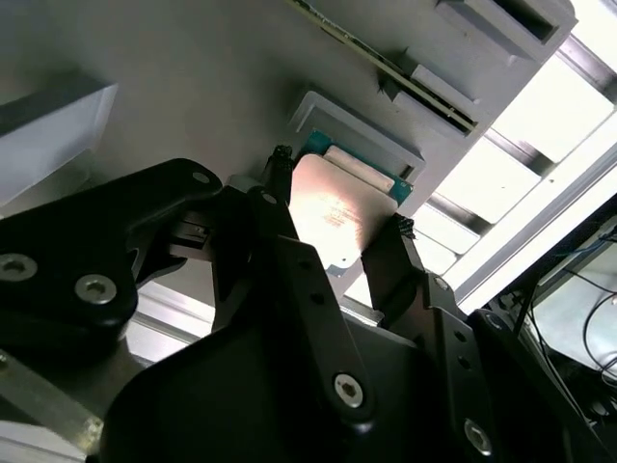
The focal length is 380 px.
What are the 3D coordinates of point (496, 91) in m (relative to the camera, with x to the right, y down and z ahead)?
(0.076, -0.056, 0.152)

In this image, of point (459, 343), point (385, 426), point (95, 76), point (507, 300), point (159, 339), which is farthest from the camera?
point (507, 300)

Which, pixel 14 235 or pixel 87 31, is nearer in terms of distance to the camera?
pixel 14 235

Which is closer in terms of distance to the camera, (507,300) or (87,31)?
(87,31)

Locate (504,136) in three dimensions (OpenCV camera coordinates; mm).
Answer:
(89, -42, 171)

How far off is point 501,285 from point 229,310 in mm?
179

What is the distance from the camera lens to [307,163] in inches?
5.32

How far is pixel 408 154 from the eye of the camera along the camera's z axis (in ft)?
0.512

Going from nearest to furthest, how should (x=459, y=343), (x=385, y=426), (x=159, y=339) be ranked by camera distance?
(x=385, y=426) → (x=459, y=343) → (x=159, y=339)

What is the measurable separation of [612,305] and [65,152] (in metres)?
1.480

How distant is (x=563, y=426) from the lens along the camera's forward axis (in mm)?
79

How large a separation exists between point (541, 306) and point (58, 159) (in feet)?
4.401

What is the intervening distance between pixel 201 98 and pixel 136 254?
9.0cm

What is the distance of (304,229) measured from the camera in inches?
5.89

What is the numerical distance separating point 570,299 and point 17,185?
1386mm

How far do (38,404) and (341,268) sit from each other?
119 mm

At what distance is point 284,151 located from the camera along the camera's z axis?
140 millimetres

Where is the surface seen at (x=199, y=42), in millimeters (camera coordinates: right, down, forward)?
(-41, -72, 146)

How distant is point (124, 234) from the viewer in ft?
0.256

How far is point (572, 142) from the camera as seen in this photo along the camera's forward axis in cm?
17.1

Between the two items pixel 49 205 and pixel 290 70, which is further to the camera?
pixel 290 70

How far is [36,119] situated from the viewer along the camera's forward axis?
116 mm

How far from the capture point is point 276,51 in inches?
5.79
